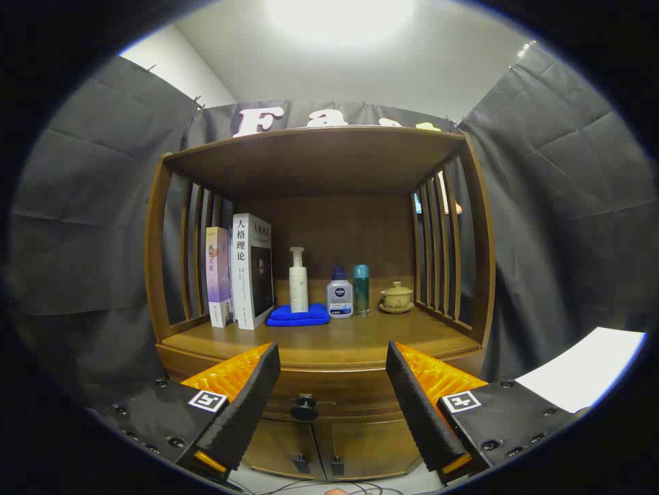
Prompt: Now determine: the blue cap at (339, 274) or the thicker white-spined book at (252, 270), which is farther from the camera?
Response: blue cap

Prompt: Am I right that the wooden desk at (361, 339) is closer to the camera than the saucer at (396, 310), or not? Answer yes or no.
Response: yes

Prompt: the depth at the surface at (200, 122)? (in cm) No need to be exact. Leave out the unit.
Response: 98

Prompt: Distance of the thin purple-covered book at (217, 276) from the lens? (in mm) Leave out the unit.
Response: 418

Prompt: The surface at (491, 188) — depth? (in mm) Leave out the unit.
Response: 934

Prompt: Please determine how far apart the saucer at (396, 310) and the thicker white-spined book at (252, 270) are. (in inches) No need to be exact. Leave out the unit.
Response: 14

